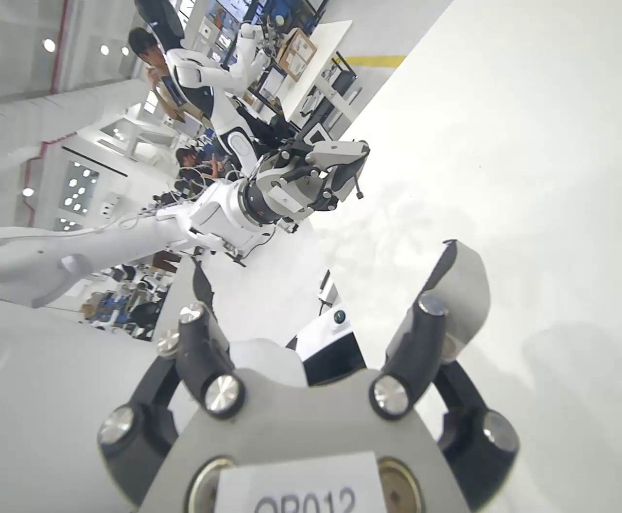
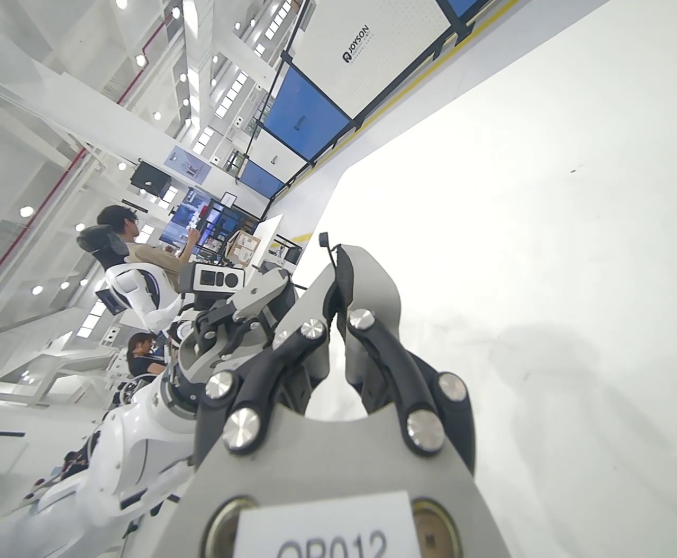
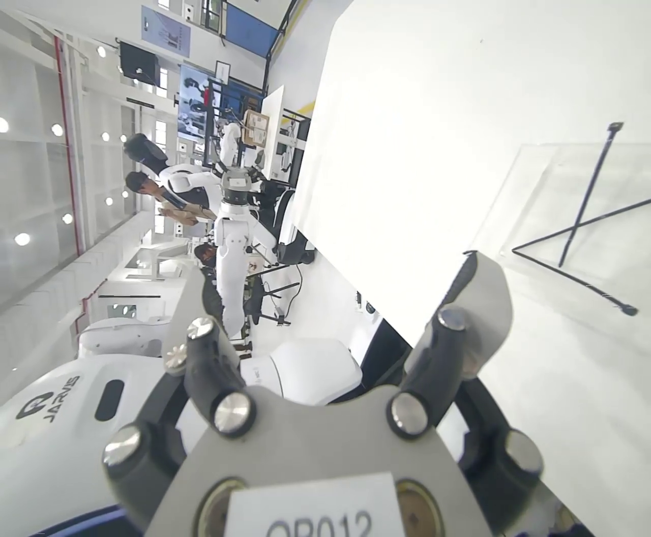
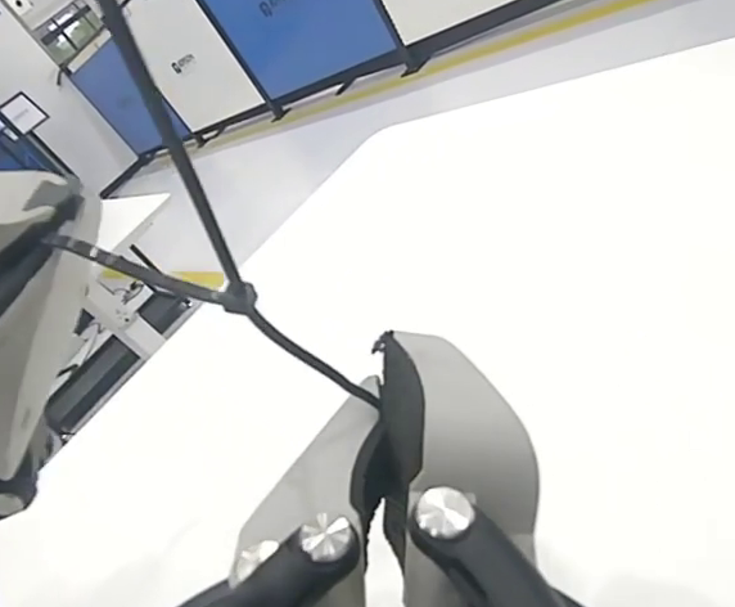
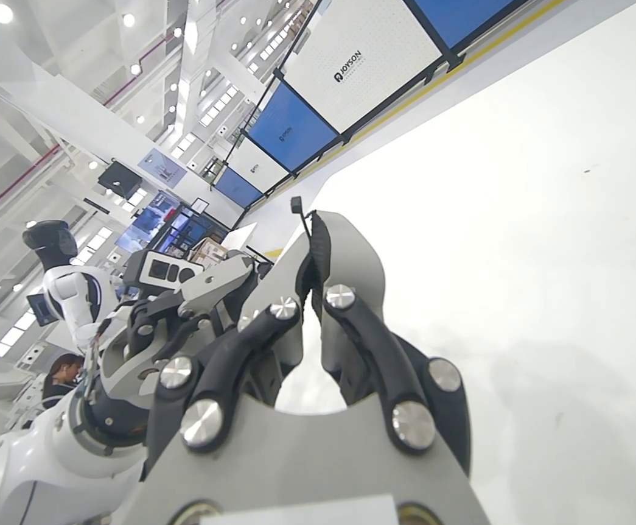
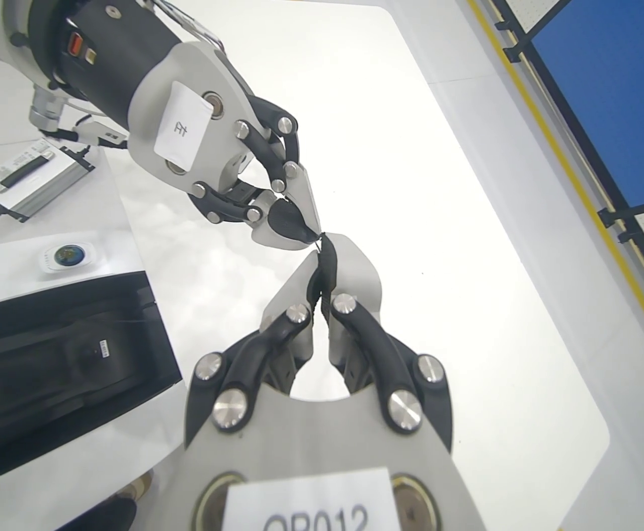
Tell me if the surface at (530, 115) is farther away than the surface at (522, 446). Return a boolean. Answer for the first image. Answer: True
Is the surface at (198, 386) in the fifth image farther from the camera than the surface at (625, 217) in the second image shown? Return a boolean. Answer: False
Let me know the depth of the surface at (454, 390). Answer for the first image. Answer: Roughly 7.6 centimeters
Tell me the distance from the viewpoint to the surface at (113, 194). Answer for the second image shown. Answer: Roughly 423.7 centimeters
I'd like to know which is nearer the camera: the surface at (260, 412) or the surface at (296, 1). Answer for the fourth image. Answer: The surface at (260, 412)
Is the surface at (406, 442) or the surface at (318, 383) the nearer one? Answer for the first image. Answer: The surface at (406, 442)
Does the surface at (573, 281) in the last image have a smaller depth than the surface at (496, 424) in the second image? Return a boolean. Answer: False
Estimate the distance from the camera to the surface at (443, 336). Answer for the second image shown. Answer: Roughly 23.5 centimeters
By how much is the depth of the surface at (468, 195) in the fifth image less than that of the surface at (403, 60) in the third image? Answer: 9.6 centimeters
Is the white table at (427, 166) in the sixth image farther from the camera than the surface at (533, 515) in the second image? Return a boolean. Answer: True
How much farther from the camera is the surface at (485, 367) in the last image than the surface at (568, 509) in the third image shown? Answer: 20.0 centimeters
